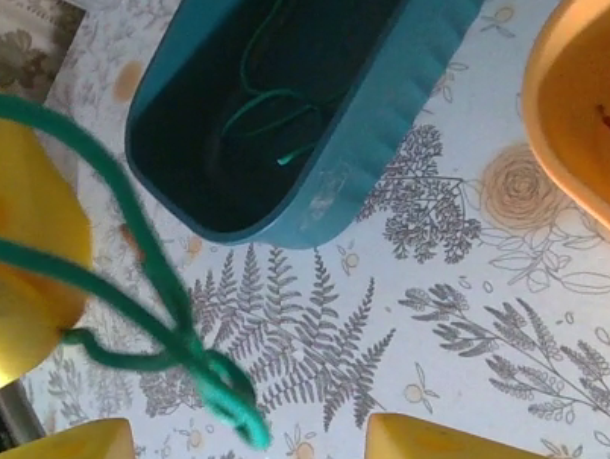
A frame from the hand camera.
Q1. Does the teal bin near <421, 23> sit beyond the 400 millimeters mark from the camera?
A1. No

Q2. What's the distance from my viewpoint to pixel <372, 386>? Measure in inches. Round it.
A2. About 11 inches

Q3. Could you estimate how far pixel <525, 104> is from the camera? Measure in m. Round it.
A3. About 0.20 meters

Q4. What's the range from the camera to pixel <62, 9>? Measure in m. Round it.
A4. About 0.65 meters

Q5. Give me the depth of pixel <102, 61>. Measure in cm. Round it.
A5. About 54 centimeters

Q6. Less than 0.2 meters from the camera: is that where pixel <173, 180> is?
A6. No

